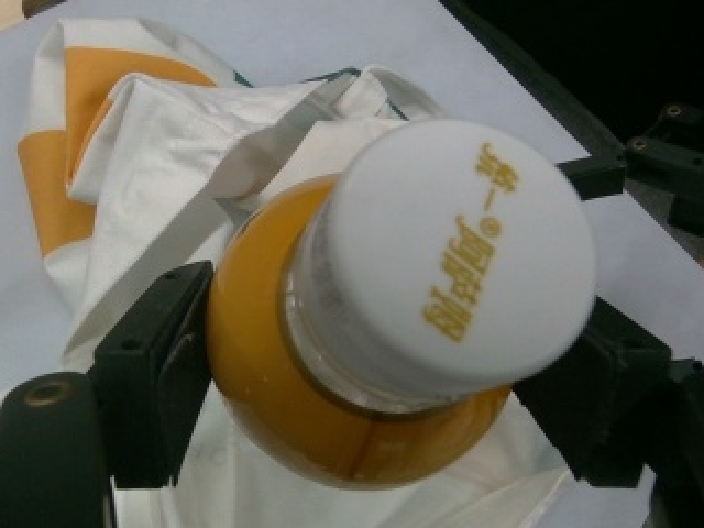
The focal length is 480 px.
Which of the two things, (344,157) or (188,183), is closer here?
(188,183)

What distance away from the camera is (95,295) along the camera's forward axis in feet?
0.573

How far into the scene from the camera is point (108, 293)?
17.5 cm

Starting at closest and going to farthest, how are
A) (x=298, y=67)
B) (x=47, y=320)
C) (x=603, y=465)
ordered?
1. (x=603, y=465)
2. (x=47, y=320)
3. (x=298, y=67)

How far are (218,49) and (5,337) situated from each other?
0.739ft

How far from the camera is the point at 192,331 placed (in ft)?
0.266

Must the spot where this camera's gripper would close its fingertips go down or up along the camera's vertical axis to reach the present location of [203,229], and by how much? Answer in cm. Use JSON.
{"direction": "up", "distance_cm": 2.3}

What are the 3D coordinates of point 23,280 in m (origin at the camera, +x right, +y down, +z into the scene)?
(-0.178, 0.009, 0.243)

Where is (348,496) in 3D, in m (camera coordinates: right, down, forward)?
(-0.002, 0.105, 0.216)

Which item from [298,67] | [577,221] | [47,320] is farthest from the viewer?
[298,67]

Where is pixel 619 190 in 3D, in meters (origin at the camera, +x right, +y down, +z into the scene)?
(0.124, -0.034, 0.233)

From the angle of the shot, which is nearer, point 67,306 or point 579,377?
point 579,377

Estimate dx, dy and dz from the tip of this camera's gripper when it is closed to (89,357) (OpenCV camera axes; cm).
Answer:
(-10.2, 2.9, 6.3)

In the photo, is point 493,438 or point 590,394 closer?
point 590,394

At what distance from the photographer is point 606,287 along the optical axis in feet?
1.208

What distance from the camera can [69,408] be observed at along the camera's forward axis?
0.194 feet

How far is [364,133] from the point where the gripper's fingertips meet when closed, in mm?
161

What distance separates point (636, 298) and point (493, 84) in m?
0.198

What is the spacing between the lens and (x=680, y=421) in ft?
0.223

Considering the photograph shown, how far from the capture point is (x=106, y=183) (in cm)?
19.2

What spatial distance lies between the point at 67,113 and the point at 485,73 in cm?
31.4

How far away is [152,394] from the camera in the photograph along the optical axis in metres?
0.066

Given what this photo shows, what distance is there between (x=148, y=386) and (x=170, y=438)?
0.42 inches

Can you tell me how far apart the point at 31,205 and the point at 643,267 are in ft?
1.369

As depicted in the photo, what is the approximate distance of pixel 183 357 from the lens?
0.075 meters

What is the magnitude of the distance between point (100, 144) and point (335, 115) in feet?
0.421

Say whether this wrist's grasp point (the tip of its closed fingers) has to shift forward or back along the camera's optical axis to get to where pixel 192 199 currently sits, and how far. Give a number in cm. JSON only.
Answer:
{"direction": "forward", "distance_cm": 7.1}
